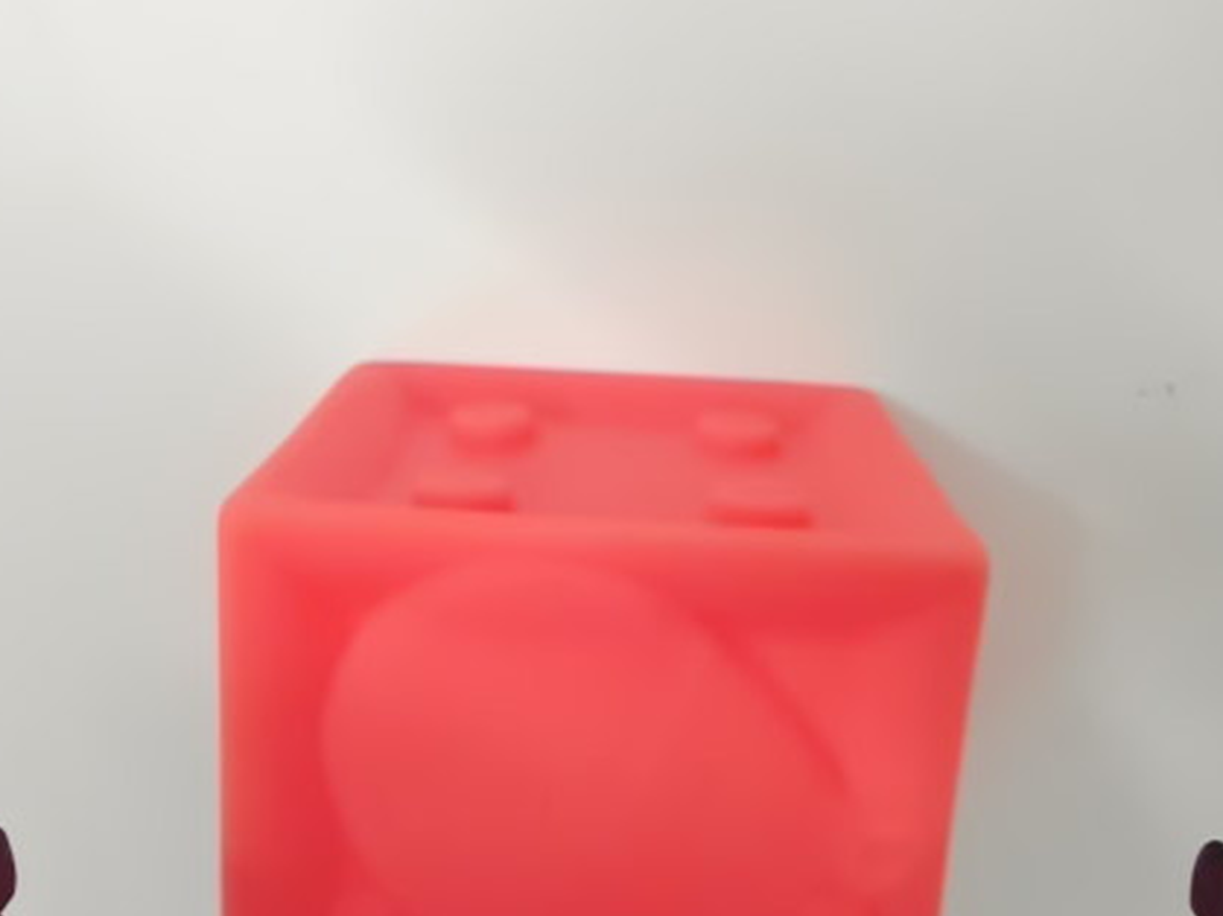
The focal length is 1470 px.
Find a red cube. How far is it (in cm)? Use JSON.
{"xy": [599, 654], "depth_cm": 10.5}
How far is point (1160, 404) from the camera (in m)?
0.15
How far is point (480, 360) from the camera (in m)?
0.15
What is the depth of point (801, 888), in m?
0.11
